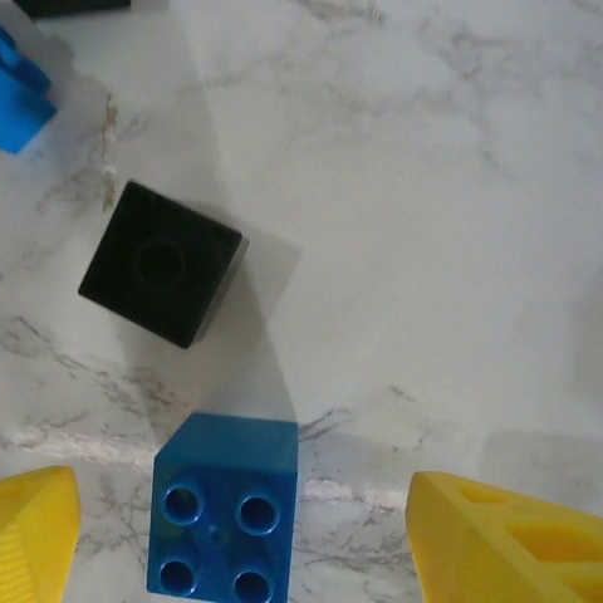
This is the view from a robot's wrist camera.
Q: If this picture were projected onto a screen, which side would the black brick at (162,261) be on for the audience in front: left or right?
A: left
Q: If this photo were flipped horizontally, which side would the black brick at (162,261) be on, left or right?
A: right
